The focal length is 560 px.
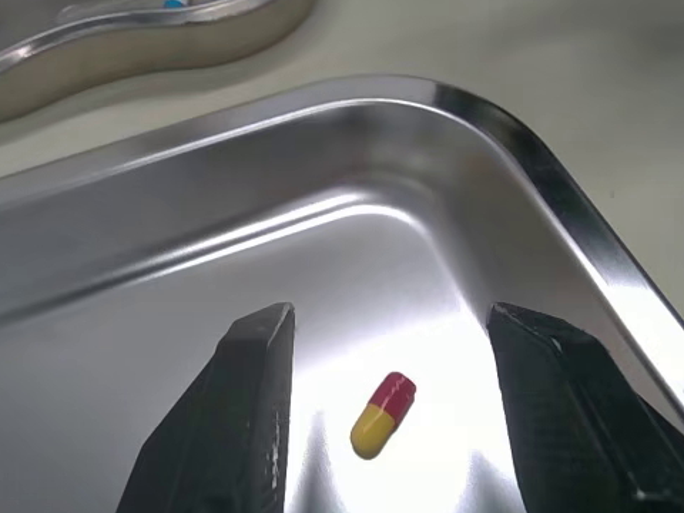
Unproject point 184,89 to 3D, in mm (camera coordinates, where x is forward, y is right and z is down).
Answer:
(192, -53, -57)

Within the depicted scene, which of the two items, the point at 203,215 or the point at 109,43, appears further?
the point at 109,43

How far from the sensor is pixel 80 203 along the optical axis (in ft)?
0.468

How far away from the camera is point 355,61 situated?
0.193 m

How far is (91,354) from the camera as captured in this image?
0.141 m

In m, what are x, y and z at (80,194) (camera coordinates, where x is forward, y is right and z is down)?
(0.142, -0.066, -0.016)

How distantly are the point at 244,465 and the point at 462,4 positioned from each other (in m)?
0.191

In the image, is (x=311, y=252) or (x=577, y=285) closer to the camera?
(x=577, y=285)

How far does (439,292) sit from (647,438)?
0.081 m

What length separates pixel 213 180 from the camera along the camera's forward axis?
0.148 m

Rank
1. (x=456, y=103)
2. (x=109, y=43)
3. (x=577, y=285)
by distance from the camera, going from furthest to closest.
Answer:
(x=109, y=43) > (x=456, y=103) > (x=577, y=285)

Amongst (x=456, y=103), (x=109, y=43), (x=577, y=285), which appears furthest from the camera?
(x=109, y=43)

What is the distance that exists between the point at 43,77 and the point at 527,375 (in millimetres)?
177

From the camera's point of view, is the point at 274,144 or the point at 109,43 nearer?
the point at 274,144

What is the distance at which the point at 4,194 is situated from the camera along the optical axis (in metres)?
0.141

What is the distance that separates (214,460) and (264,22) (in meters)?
0.161

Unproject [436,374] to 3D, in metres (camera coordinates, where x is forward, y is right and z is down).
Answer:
(0.129, 0.022, 0.027)

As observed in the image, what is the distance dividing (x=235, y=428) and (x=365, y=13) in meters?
0.180

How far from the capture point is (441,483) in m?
0.117

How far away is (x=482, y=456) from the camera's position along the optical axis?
0.119m

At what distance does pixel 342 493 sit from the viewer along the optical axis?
4.63 inches

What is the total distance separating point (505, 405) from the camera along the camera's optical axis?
0.094 meters

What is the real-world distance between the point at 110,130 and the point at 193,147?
0.196 ft
